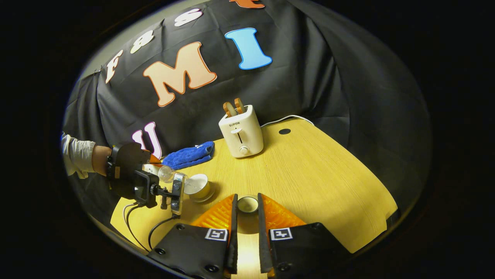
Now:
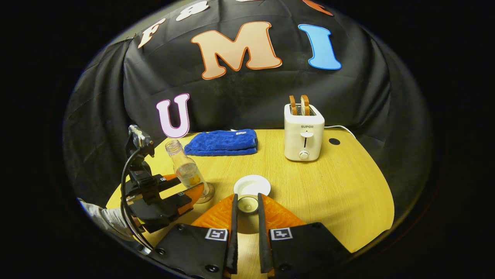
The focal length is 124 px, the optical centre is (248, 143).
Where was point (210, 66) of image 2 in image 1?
[161, 94]
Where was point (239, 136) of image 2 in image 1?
[198, 149]
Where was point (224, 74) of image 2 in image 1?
[174, 99]
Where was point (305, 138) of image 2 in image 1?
[238, 135]
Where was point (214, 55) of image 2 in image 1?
[162, 84]
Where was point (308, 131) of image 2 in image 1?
[237, 127]
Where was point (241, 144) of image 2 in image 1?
[197, 154]
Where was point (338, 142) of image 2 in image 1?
[289, 131]
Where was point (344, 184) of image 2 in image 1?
[292, 168]
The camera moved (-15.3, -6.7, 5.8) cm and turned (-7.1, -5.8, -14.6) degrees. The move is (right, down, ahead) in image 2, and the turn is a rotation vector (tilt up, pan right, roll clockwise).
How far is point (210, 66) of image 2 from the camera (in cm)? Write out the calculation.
Match in image 1: (161, 94)
Lens distortion: too large to triangulate
Depth: about 48.7 cm
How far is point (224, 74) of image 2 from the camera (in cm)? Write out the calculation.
Match in image 1: (174, 99)
Lens distortion: too large to triangulate
Depth: about 52.3 cm
